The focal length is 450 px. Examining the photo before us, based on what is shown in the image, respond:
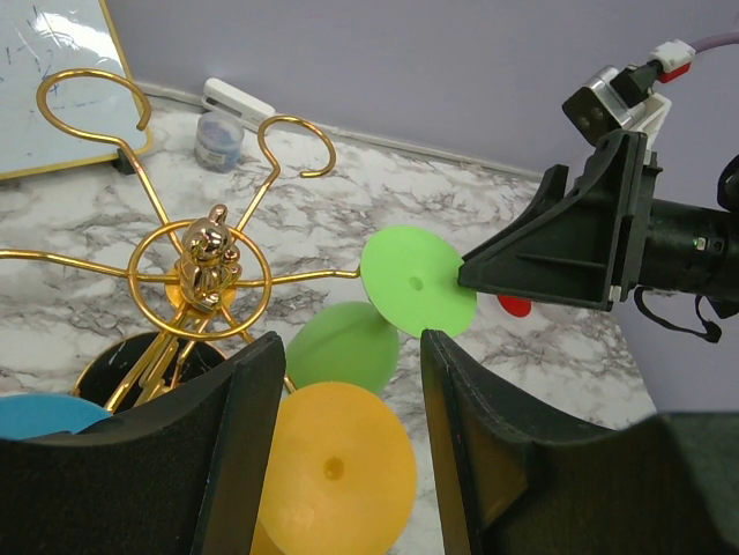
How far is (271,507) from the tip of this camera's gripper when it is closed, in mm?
77

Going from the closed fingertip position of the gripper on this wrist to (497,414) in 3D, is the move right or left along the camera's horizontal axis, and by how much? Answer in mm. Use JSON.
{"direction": "right", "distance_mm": 29}

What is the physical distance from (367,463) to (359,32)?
2.015 ft

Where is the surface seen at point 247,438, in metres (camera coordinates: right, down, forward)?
(-0.029, 0.036, 0.103)

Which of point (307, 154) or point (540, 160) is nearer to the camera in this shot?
point (307, 154)

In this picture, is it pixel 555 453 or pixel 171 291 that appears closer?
pixel 555 453

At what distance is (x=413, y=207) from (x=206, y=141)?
0.339m

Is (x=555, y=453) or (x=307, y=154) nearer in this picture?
(x=555, y=453)

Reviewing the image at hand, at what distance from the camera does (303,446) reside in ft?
0.619

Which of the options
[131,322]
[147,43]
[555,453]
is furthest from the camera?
[147,43]

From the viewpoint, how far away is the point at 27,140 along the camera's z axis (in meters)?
0.470

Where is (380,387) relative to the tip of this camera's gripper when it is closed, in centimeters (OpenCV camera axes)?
(1.2, 5.9, 18.8)

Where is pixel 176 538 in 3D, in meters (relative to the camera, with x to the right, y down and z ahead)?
(-0.030, 0.039, 0.068)

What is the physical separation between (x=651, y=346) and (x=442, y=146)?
21.37 inches

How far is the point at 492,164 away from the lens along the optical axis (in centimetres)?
92.7

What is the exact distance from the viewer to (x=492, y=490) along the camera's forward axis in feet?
0.214

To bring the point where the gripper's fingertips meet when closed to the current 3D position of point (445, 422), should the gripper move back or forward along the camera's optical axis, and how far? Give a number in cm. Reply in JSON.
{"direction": "back", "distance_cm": 4.5}

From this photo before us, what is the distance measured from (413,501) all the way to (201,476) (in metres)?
0.144

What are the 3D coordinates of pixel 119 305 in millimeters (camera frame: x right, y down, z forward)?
(-270, 23, 477)

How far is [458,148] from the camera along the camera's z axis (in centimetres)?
88.5

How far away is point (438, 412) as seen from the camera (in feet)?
0.374

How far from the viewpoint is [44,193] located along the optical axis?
1.626 feet

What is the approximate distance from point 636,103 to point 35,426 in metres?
0.346

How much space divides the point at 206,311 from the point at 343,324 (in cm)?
11.1

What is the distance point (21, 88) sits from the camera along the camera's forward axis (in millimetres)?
465

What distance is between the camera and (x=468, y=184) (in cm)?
85.8

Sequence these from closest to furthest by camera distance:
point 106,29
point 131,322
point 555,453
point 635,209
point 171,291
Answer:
point 555,453, point 171,291, point 635,209, point 131,322, point 106,29
